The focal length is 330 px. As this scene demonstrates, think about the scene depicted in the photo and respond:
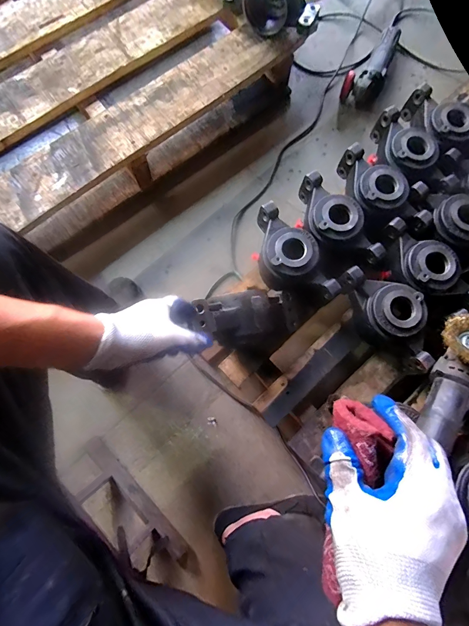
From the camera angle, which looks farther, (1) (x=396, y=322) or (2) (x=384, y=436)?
(1) (x=396, y=322)

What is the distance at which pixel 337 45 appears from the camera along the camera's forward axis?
1.04 m

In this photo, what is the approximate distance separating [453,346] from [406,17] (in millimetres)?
1149

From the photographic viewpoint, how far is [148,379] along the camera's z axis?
757mm

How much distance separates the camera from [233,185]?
892 millimetres

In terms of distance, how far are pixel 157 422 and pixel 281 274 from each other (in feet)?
1.41

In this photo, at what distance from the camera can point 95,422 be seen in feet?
2.41

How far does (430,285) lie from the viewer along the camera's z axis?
0.63m

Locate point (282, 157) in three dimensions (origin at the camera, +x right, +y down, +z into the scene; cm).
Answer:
(13.1, -42.4, 91.0)

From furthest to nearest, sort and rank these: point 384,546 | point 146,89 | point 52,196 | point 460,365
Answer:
point 146,89, point 52,196, point 460,365, point 384,546

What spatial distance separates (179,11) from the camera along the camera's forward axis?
0.88m

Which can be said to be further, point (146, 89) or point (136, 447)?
point (146, 89)

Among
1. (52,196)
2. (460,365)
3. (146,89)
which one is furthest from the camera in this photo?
(146,89)

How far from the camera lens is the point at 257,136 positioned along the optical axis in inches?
36.59

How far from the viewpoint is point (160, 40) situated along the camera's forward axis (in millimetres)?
866

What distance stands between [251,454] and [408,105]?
88.8 centimetres

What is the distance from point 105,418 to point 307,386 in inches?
17.53

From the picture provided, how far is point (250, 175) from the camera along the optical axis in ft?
2.96

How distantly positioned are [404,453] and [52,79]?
1063 millimetres

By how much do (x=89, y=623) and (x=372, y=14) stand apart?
151.2cm

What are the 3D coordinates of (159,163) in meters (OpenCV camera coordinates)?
(-0.199, -0.397, 0.887)

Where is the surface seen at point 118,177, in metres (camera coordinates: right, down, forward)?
(-0.300, -0.351, 0.864)

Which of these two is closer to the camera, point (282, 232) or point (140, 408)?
point (282, 232)
